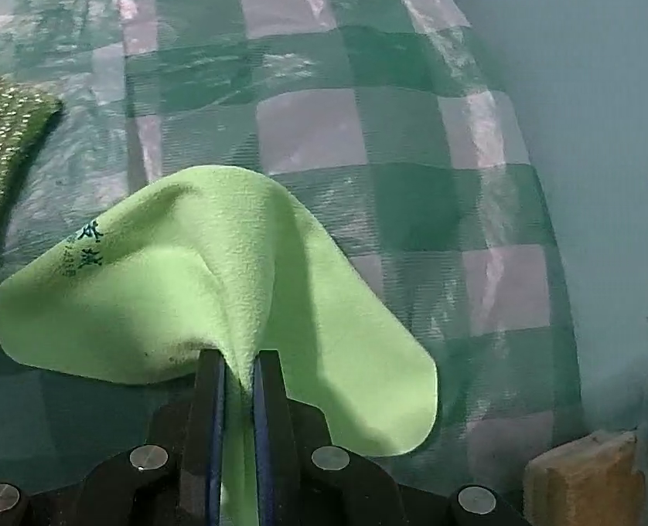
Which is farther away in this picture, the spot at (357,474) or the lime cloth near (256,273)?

lime cloth near (256,273)

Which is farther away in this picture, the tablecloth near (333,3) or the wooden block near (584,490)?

tablecloth

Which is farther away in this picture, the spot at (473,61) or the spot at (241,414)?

spot at (473,61)

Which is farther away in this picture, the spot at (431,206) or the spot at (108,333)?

spot at (431,206)

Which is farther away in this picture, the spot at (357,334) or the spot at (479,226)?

spot at (479,226)

